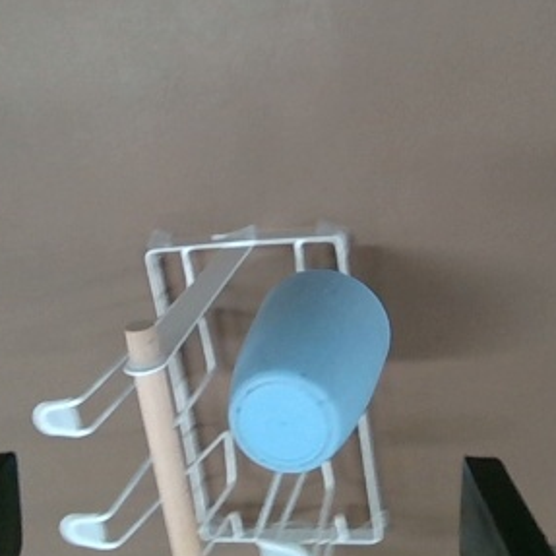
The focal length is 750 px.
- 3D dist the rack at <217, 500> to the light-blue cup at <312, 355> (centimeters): 24
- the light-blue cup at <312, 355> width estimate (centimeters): 7
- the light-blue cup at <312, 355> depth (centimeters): 35
